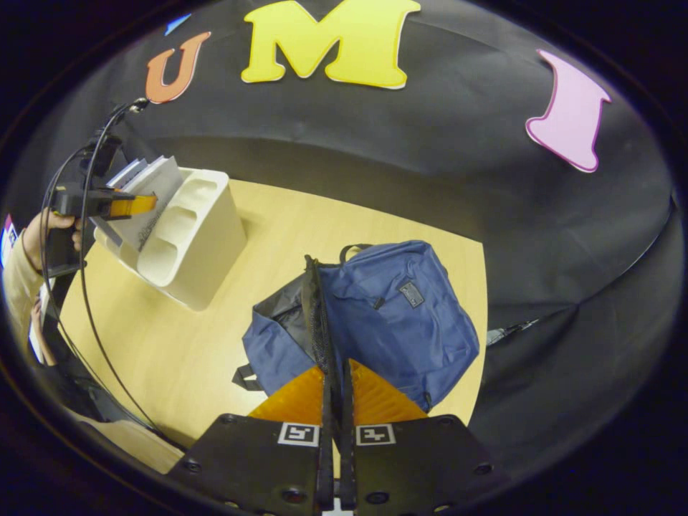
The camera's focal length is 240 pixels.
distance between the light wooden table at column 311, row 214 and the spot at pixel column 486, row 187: 16.3 inches
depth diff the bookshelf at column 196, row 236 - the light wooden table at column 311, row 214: -9.9 inches
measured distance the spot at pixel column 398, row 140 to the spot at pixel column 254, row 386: 23.0 inches
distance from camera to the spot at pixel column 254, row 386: 12.9 inches
